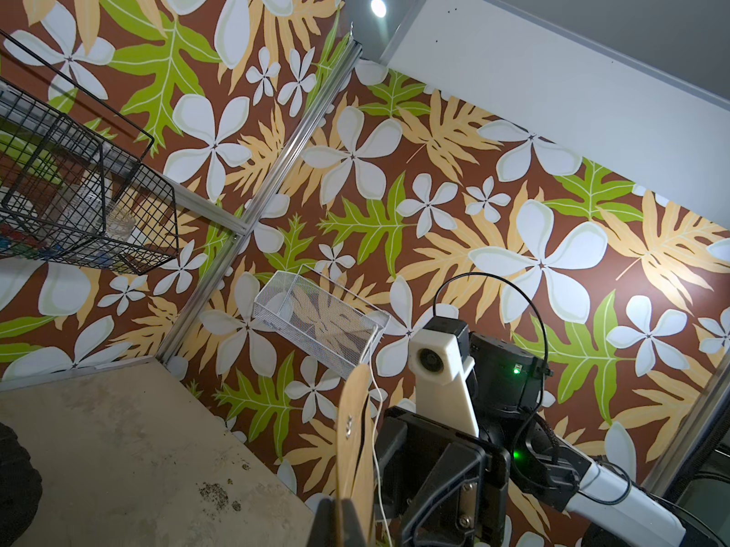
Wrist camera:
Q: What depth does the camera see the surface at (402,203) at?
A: Its depth is about 0.732 m.
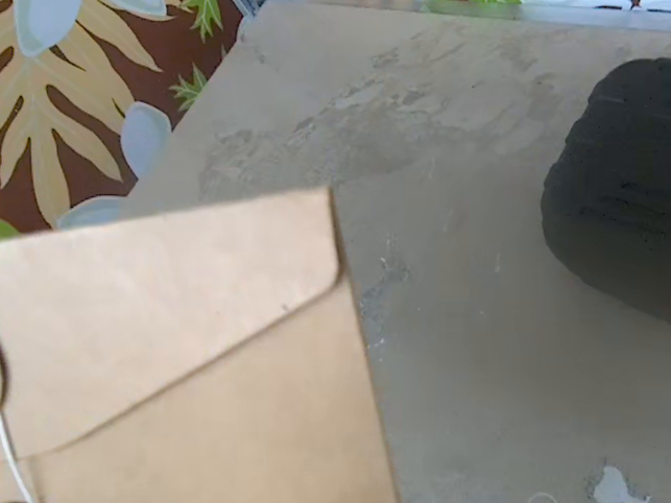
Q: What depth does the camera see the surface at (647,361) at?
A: Its depth is about 0.411 m.
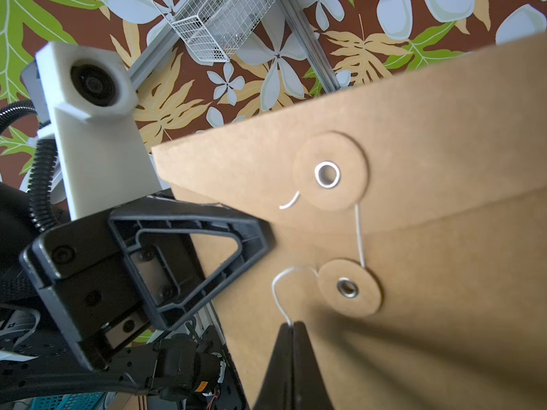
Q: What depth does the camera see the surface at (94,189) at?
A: Its depth is about 0.128 m.
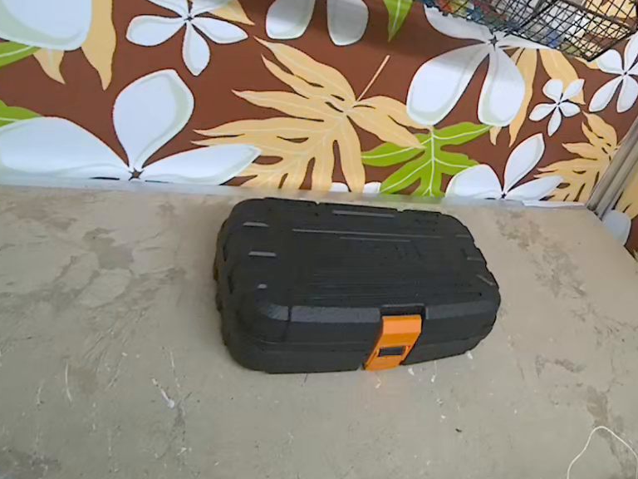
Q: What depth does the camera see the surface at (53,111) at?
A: Its depth is about 0.568 m.
